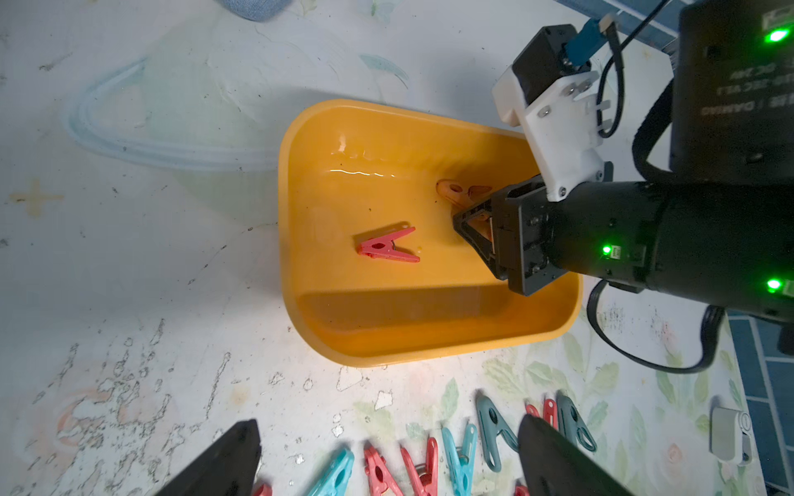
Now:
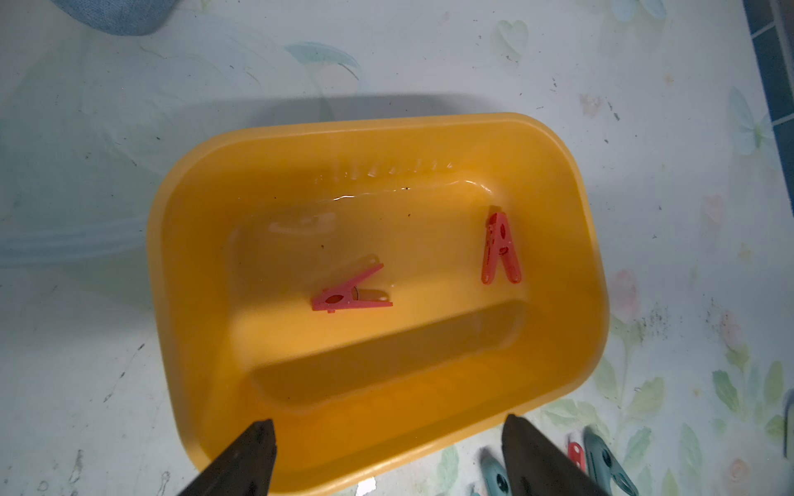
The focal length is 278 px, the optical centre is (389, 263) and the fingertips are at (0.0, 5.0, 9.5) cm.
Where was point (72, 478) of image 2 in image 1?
[153, 340]
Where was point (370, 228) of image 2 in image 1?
[407, 202]
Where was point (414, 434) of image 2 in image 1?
[420, 346]
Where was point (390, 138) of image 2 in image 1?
[441, 128]
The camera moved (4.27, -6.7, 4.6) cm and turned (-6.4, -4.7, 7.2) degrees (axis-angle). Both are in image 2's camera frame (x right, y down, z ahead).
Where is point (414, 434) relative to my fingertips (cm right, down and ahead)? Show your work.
Same point in image 1: (420, 346)
Lens distortion: small
Without the rotation = (420, 346) rotated by (6.4, 4.7, -7.2) degrees = (450, 308)
Parallax in y = 308 - 434 = -126 px
Pixels from centre = 308 - 263 = 45 px
Depth = (focal length × move down - pixels from centre × move ahead) / parallax = (278 × (-6.7) - 45 × 4.6) / (-126) = (-1862.6 - 207) / (-126) = -2069.6 / (-126) = 16.4 cm
Right of the camera ≈ 1.5 cm
Down from the camera ≈ 9.4 cm
Offset = (right, down, depth) - fingertips = (1.5, 9.4, 16.4) - (0.0, 5.0, 9.5) = (1.5, 4.4, 6.9) cm
Between the fingers? no
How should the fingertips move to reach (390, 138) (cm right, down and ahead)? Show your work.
Same point in image 1: (441, 128)
Lens distortion: small, but non-square pixels can throw off triangulation
Depth ≈ 15.8 cm
Right of the camera ≈ 0.1 cm
Down from the camera ≈ -6.7 cm
Offset = (right, down, depth) - fingertips = (0.1, -6.7, 15.8) - (0.0, 5.0, 9.5) = (0.1, -11.7, 6.3) cm
Between the fingers? no
